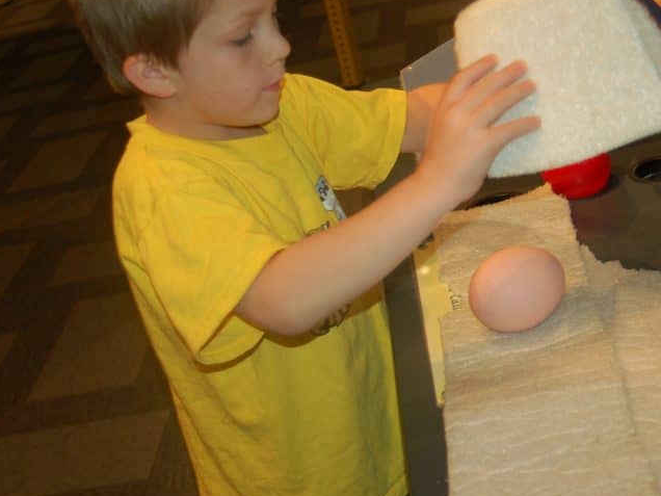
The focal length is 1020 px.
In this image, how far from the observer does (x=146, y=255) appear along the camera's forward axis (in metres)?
0.77

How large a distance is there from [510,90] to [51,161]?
2.65m

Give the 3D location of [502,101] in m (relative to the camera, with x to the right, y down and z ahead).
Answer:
(0.12, -0.10, 0.71)

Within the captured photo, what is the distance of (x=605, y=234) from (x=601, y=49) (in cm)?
21

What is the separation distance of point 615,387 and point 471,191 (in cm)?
17

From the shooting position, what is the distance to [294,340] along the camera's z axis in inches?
35.0

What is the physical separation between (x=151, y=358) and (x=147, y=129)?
48.2 inches

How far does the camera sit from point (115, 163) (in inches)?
117

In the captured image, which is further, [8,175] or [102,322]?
[8,175]

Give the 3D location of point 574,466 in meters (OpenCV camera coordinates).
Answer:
(0.15, 0.13, 0.61)

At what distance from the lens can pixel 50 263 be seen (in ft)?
8.29

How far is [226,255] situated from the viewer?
723 mm

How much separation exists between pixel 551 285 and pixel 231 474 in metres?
0.36

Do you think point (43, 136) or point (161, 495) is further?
point (43, 136)

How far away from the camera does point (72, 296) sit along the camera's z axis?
2.34 metres

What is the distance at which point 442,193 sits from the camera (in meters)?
0.71

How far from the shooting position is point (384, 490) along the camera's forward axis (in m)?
0.97

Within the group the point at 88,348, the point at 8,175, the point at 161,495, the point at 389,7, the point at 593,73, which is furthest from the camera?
the point at 389,7

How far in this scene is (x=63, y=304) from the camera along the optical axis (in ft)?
7.64

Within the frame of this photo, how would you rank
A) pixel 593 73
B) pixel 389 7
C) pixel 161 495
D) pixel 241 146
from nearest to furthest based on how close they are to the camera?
1. pixel 593 73
2. pixel 241 146
3. pixel 161 495
4. pixel 389 7

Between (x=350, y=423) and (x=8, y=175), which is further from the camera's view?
(x=8, y=175)

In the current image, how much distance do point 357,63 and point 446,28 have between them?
380 millimetres

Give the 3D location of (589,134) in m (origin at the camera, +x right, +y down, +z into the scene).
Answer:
(0.19, -0.08, 0.72)
